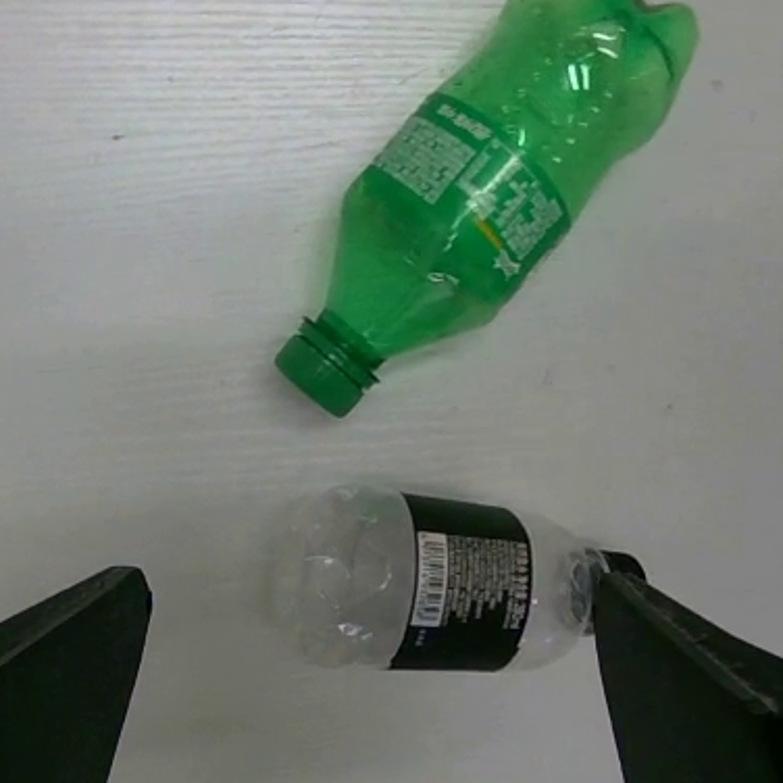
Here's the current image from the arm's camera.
> Please check if the fingers are aligned to the green bottle near (480, 186) within 5 centimetres.
yep
> Teleop check — nudging the hand 23 centimetres forward, would it still be short of the green bottle near (480, 186)?
nope
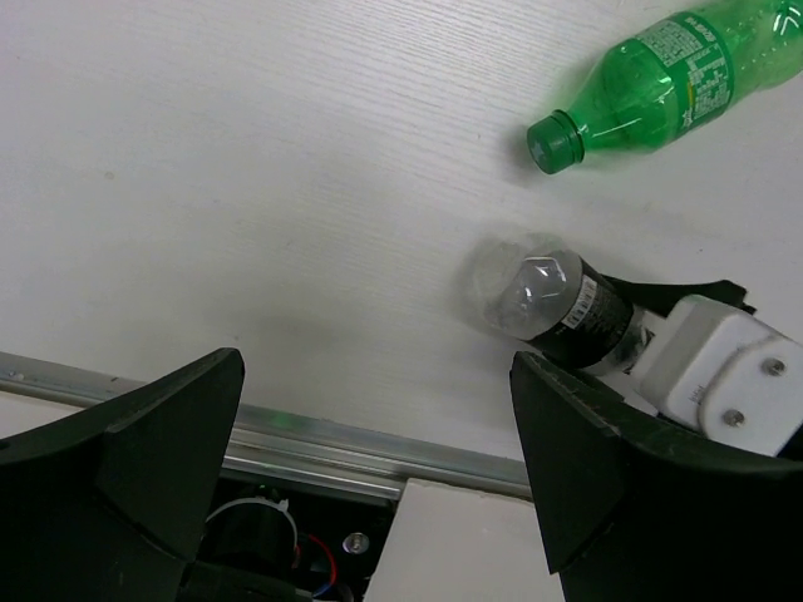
> Teleop check — nudging the hand 9 centimetres forward, would it still be short of the green bottle near (675, 75)?
yep
